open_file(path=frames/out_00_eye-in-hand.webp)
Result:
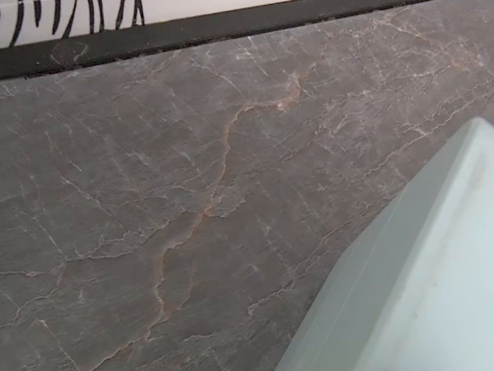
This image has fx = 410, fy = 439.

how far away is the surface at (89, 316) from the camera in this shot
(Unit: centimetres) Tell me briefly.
About 24.9 centimeters from the camera.
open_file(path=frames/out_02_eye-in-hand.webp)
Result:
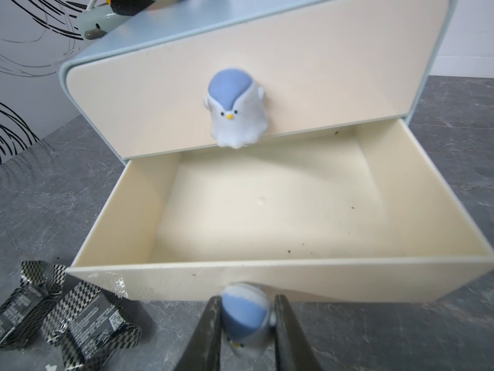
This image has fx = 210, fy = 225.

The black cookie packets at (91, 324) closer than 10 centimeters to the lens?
No.
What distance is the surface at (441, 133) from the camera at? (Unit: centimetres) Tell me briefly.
23.8 centimeters or so.
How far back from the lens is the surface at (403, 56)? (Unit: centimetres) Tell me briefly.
Around 8.7 centimeters.
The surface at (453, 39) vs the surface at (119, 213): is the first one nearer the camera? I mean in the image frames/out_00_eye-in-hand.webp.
No.
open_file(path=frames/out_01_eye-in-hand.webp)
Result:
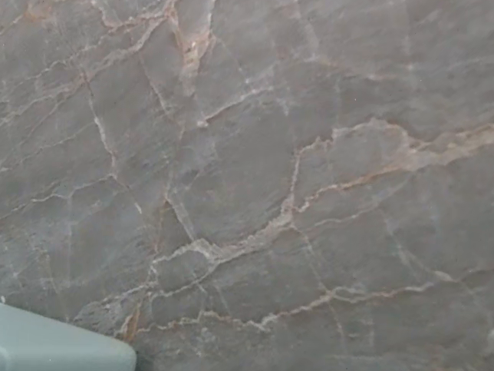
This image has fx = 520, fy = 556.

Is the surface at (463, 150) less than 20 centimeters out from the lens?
Yes.
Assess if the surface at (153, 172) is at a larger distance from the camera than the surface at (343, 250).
Yes.
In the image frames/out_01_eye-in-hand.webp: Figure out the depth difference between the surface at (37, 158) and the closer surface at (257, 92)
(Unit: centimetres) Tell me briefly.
The gap is 2.5 centimeters.
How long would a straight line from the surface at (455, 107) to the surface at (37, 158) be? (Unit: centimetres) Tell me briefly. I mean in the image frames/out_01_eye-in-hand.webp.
The distance is about 13.2 centimeters.
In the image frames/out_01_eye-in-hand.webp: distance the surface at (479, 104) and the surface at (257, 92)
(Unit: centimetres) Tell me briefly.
Around 5.7 centimeters, point to point.
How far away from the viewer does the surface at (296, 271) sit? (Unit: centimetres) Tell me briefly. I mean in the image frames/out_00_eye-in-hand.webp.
It's 26.8 centimeters away.
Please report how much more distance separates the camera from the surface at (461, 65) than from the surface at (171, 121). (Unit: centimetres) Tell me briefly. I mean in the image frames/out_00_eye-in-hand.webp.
Just about 5.6 centimeters.
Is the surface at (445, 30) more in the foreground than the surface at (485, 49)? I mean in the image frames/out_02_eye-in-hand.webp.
Yes.
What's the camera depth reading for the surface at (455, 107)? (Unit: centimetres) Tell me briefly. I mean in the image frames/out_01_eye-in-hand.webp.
I'd estimate 13.0 centimeters.
